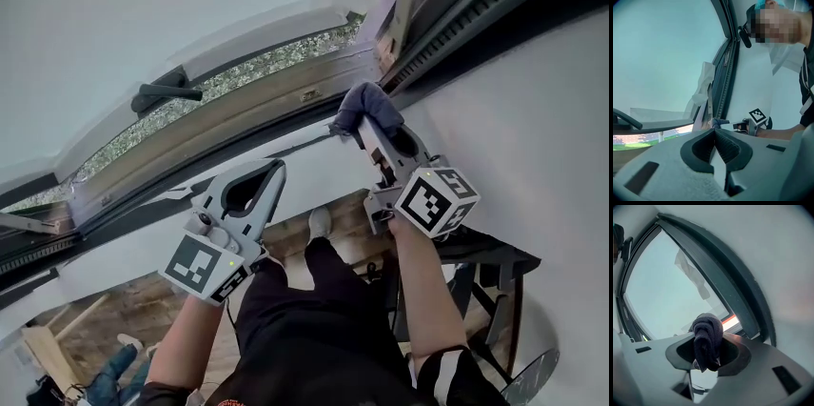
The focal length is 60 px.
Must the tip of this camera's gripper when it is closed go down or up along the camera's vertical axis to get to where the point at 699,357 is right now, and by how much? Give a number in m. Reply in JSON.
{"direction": "down", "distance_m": 0.033}

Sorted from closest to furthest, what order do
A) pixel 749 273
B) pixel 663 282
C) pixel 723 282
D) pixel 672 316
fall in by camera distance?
1. pixel 749 273
2. pixel 723 282
3. pixel 663 282
4. pixel 672 316

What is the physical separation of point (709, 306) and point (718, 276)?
0.223 m

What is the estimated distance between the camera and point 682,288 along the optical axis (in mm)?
286

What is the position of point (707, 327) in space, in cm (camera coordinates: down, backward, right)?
(3.0, -7.6, -0.8)

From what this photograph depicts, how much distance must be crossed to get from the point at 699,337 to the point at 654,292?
437 millimetres

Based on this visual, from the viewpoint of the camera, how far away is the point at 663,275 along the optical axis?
255mm

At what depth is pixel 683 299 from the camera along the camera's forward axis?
30.2 centimetres

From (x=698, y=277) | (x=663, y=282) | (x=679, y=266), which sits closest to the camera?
(x=698, y=277)

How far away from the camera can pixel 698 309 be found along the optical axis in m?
0.323

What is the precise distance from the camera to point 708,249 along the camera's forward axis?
3.81 inches

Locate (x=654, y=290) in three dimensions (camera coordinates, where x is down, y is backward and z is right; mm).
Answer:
(-99, -275, -377)

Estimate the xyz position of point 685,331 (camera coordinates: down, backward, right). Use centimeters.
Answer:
(18.0, -36.2, -19.2)

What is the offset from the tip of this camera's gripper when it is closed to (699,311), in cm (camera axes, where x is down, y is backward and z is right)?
(-1.3, -22.0, -6.7)

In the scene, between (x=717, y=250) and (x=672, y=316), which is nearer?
(x=717, y=250)

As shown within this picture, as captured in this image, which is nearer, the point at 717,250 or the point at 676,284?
the point at 717,250

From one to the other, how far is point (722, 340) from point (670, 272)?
38.7cm

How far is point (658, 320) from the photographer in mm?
335

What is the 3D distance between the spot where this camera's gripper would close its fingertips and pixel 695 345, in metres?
0.035

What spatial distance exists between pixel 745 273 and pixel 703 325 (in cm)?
10.5

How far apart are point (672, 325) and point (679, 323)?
69 mm

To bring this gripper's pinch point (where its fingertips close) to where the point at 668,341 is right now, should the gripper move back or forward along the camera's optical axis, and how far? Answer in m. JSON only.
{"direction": "back", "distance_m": 0.051}

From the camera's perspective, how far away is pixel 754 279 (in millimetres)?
84

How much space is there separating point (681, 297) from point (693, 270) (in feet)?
0.538

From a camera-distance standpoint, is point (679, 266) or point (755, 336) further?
point (679, 266)

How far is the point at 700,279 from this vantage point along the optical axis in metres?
0.211

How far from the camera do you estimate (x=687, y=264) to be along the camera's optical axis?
0.193 metres
